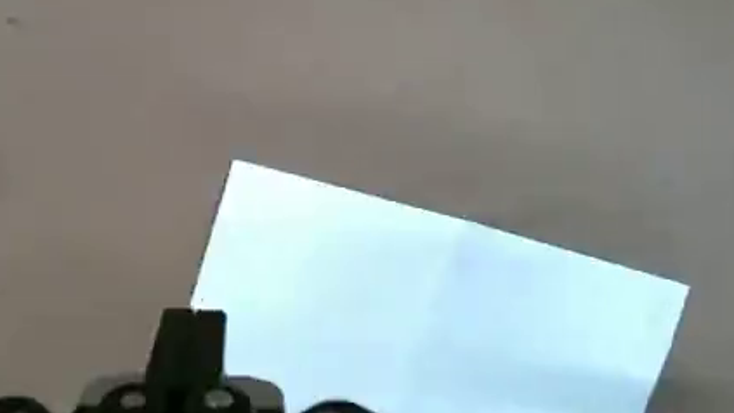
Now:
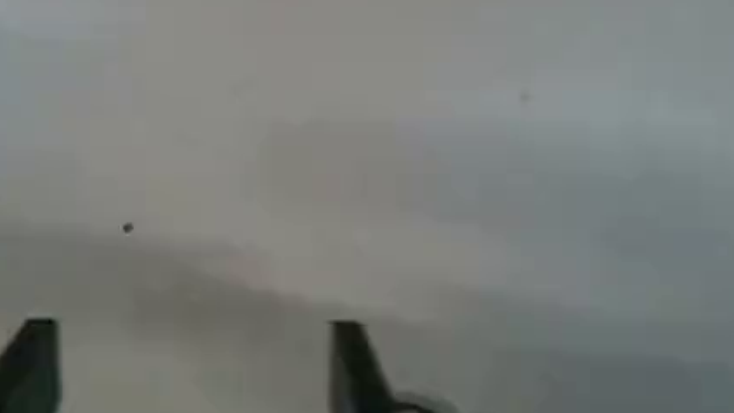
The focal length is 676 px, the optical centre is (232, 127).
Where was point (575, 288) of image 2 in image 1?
[299, 77]
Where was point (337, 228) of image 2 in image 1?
[146, 28]
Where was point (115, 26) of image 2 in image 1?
out of view
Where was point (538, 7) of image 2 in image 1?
out of view
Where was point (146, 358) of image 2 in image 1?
[9, 115]
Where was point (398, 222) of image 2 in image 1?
[187, 27]
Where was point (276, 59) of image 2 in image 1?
out of view
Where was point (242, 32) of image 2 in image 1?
out of view
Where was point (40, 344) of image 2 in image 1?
on the gripper
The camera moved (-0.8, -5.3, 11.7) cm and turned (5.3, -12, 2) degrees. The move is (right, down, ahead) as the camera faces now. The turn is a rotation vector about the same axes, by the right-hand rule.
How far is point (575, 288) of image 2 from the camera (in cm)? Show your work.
Same point in image 1: (299, 77)
Lens distortion: small
With the camera's turn undone = (299, 77) rotated by (-5.3, 12, -2) degrees = (446, 134)
Parallax in y = 134 − 288 = -154 px
Pixels from centre = 134 − 127 = 7 px
Depth = (focal length × move down − pixels from centre × move ahead) ÷ parallax = (676 × (-5.3) − 7 × 11.7) ÷ (-154) = (-3582.8 − 81.9) ÷ (-154) = -3664.7 ÷ (-154) = 23.8 cm
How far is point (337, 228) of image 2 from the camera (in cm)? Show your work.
Same point in image 1: (146, 28)
Lens distortion: small
With the camera's turn undone = (146, 28) rotated by (-5.3, 12, -2) degrees = (286, 92)
Parallax in y = 92 − 228 = -136 px
Pixels from centre = 92 − 127 = -35 px
Depth = (focal length × move down − pixels from centre × move ahead) ÷ parallax = (676 × (-5.3) − (-35) × 11.7) ÷ (-136) = (-3582.8 − (-409.5)) ÷ (-136) = -3173.3 ÷ (-136) = 23.3 cm
